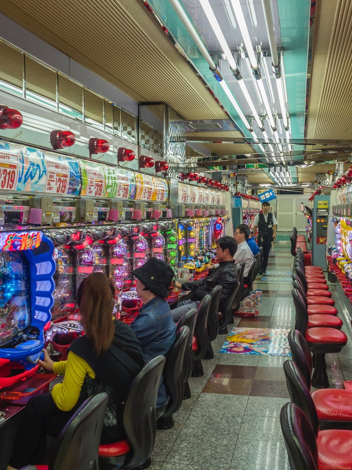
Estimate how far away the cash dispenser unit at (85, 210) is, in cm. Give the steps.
Edge pixels: (86, 198), (86, 222)
Actual size ~ 19.7 cm
Size in pixels = 222 - 198 = 24 px
Focal length ~ 470 px
Distance = focal length * actual size / size in pixels = 470 * 19.7 / 24 = 385.8 cm
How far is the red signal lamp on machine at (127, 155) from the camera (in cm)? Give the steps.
Edge pixels: (116, 154), (136, 154)
Actual size ~ 20.0 cm
Size in pixels = 136 - 116 = 20 px
Distance = focal length * actual size / size in pixels = 470 * 20.0 / 20 = 470.0 cm
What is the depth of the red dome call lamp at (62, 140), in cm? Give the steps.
Edge pixels: (50, 139), (75, 139)
Actual size ~ 19.1 cm
Size in pixels = 75 - 50 = 25 px
Distance = focal length * actual size / size in pixels = 470 * 19.1 / 25 = 359.1 cm
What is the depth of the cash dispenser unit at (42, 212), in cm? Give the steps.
Edge pixels: (41, 196), (41, 225)
Actual size ~ 19.2 cm
Size in pixels = 225 - 196 = 29 px
Distance = focal length * actual size / size in pixels = 470 * 19.2 / 29 = 311.2 cm
